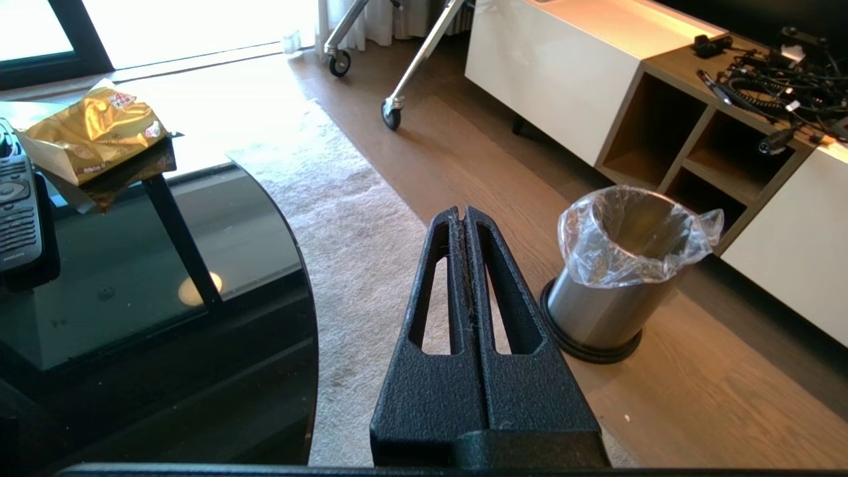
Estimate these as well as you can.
If a marble started at the gold packet at (81, 141) and rolled straight toward the right edge of the photo, would it cross the photo's centre line?
A. yes
B. no
Answer:
A
If the trash bin at (634, 236) were pushed to the right in the image, would it end up nearer the photo's centre?
A. no
B. yes
Answer:
A
